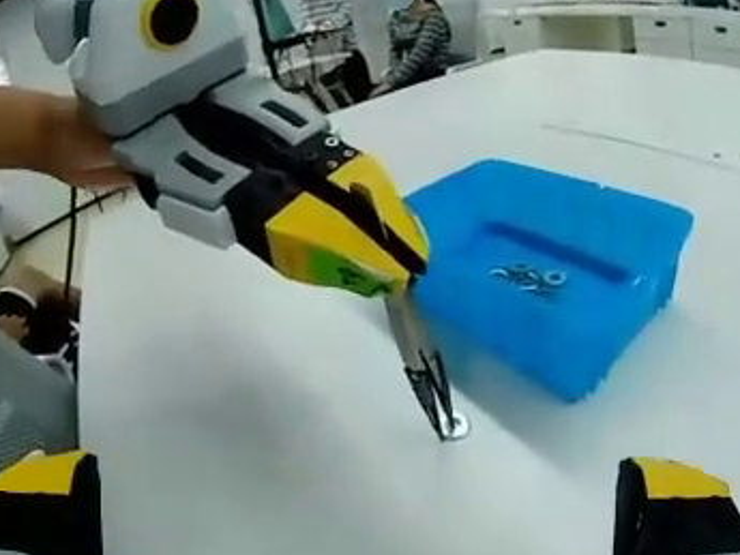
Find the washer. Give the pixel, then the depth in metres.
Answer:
[453, 425], 0.199 metres

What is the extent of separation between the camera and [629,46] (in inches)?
114.63

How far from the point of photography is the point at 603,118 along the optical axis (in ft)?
1.66

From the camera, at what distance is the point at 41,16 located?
5.01 inches

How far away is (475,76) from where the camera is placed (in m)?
0.89

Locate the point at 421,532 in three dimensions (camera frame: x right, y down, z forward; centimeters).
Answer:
(2.1, 10.2, 16.0)

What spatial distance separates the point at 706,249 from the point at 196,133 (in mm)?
321

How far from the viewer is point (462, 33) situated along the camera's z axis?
2291 millimetres

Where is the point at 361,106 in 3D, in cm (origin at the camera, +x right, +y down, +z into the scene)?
(-1.7, -34.2, 85.9)

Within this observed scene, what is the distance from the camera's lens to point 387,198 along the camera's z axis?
0.522 feet

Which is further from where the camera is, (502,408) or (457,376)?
(457,376)

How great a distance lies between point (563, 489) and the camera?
0.16 metres

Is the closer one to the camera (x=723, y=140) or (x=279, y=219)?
(x=279, y=219)

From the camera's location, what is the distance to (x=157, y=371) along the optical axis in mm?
286

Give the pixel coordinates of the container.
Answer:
[595,296]

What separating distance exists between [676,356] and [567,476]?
0.09m

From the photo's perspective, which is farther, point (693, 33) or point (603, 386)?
point (693, 33)

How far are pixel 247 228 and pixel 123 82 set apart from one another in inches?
3.13

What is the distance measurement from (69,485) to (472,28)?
277.3 centimetres
